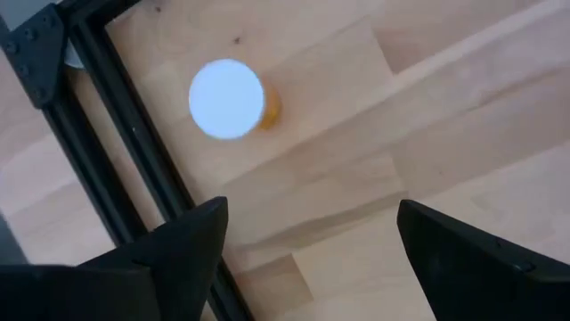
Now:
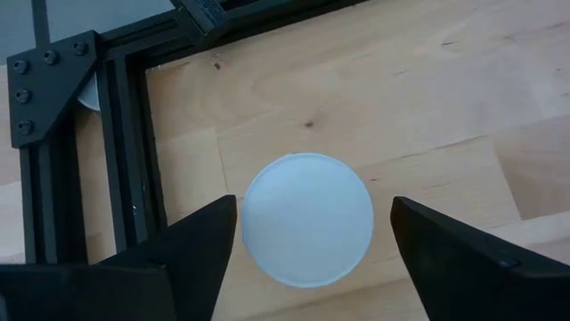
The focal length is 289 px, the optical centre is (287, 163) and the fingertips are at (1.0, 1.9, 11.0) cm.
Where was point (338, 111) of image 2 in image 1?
[254, 26]
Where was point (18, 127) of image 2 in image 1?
[34, 94]
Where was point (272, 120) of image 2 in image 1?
[210, 43]
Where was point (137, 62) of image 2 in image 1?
[95, 21]
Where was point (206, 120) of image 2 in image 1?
[162, 55]
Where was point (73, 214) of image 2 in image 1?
[96, 146]
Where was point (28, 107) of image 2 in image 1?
[32, 77]
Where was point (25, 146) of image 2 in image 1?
[45, 107]
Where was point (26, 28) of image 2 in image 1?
out of view
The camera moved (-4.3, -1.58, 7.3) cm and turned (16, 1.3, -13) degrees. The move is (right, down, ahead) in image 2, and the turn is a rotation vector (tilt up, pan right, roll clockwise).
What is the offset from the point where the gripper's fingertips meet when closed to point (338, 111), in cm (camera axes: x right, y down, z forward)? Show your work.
Match in image 1: (254, 26)
Lens distortion: small
Corrected for the turn = (254, 26) rotated by (-16, -1.3, 13) degrees = (271, 110)
Parallax in x = 271 − 338 = -67 px
Pixels from centre = 271 − 287 = -16 px
Depth = (focal length × move right − pixels from centre × move ahead) ÷ parallax = (289 × (-4.3) − (-16) × 7.3) ÷ (-67) = (-1242.7 − (-116.8)) ÷ (-67) = -1125.9 ÷ (-67) = 16.8 cm
Right of the camera = (x − centre x) × depth ÷ focal length = (338 − 287) × 16.8 ÷ 289 = 3.0 cm
Down from the camera = (y − centre y) × depth ÷ focal length = (111 − 163) × 16.8 ÷ 289 = -3.0 cm
From the fingertips = (right, down, depth) − fingertips = (3.0, -3.0, 16.8) − (1.0, 1.9, 11.0) = (2.0, -4.9, 5.8) cm
If I closed now, would that point be between the fingertips? no
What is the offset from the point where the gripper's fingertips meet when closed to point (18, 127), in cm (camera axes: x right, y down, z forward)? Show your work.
Match in image 1: (34, 94)
Lens distortion: small
Corrected for the turn = (34, 94) rotated by (-16, -1.3, 13) degrees = (48, 121)
Parallax in x = 48 − 18 = 30 px
Pixels from centre = 48 − 287 = -239 px
Depth = (focal length × move right − pixels from centre × move ahead) ÷ parallax = (289 × (-4.3) − (-239) × 7.3) ÷ 30 = (-1242.7 − (-1744.7)) ÷ 30 = 502 ÷ 30 = 16.7 cm
Right of the camera ≈ -15.8 cm
Down from the camera ≈ -2.1 cm
From the fingertips = (right, down, depth) − fingertips = (-15.8, -2.1, 16.7) − (1.0, 1.9, 11.0) = (-16.8, -4.0, 5.7) cm
If I closed now, would that point be between the fingertips? no
